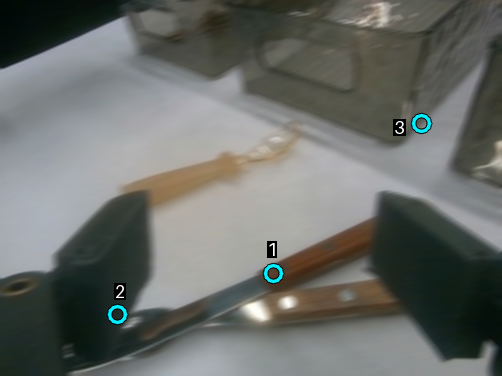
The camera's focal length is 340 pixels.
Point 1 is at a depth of 6.5 inches.
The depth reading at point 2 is 2.9 inches.
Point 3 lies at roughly 9.7 inches from the camera.
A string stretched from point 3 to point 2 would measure 9.4 inches.
